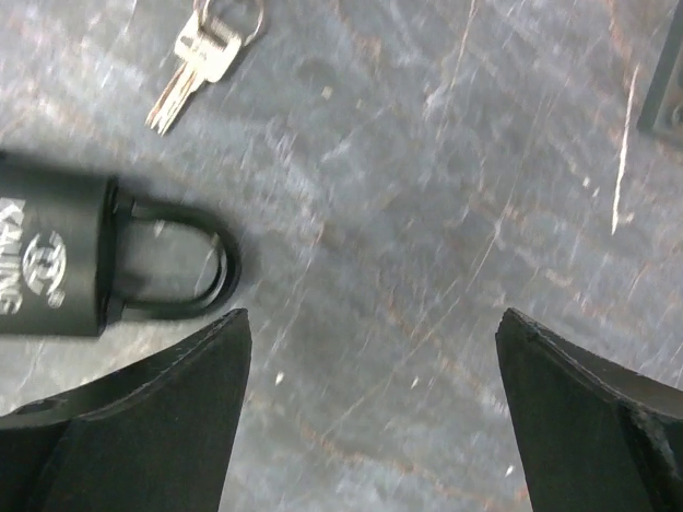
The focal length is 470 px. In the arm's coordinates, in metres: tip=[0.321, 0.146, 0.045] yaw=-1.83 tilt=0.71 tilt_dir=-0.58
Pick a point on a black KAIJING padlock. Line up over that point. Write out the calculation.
Black KAIJING padlock: pixel (22, 223)
Where the gripper would land: (349, 286)
Error right in the picture ≈ -0.097 m
Error up in the picture ≈ 0.032 m
Picture right, in the arm's axes = (cos(yaw), sin(yaw)) = (cos(-1.83), sin(-1.83)) = (-0.256, -0.967)
Picture up, in the arm's axes = (-sin(yaw), cos(yaw)) = (0.967, -0.256)
Move = error right × picture right + error up × picture up = -0.097 × (-0.256, -0.967) + 0.032 × (0.967, -0.256) = (0.056, 0.086) m
Goal = tip + move = (0.321, 0.146) + (0.056, 0.086) = (0.377, 0.232) m
Length of the move = √(0.056² + 0.086²) = 0.103 m
Lined up to begin with (within 0.02 m)? 0.103 ≥ 0.02, so no
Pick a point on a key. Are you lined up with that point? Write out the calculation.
Key: pixel (205, 46)
Where the gripper would land: (349, 286)
Error right in the picture ≈ -0.046 m
Error up in the picture ≈ 0.084 m
Picture right, in the arm's axes = (cos(yaw), sin(yaw)) = (cos(-1.83), sin(-1.83)) = (-0.256, -0.967)
Picture up, in the arm's axes = (-sin(yaw), cos(yaw)) = (0.967, -0.256)
Move = error right × picture right + error up × picture up = -0.046 × (-0.256, -0.967) + 0.084 × (0.967, -0.256) = (0.093, 0.023) m
Goal = tip + move = (0.321, 0.146) + (0.093, 0.023) = (0.414, 0.169) m
Length of the move = √(0.093² + 0.023²) = 0.096 m
Lined up (within 0.02 m)? 0.096 ≥ 0.02, so no
